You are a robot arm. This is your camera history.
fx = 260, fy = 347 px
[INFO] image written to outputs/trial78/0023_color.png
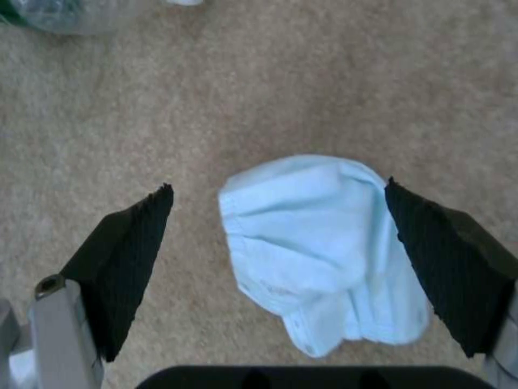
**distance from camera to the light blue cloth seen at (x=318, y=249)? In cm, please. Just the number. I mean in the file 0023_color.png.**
14.3

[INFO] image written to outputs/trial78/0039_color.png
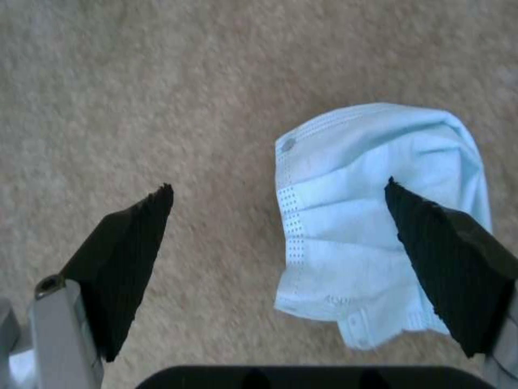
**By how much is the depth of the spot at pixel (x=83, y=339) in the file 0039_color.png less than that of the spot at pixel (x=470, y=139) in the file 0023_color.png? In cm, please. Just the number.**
8.9

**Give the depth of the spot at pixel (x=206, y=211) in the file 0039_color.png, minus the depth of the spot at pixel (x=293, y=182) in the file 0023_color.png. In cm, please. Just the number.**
2.6

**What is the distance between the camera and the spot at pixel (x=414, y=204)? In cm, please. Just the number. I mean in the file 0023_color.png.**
10.4

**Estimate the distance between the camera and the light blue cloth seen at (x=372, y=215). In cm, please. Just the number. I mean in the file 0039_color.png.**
13.0

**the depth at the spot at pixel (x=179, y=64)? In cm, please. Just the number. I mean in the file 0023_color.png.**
17.4

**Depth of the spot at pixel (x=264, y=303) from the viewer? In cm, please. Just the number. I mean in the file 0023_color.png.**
16.2

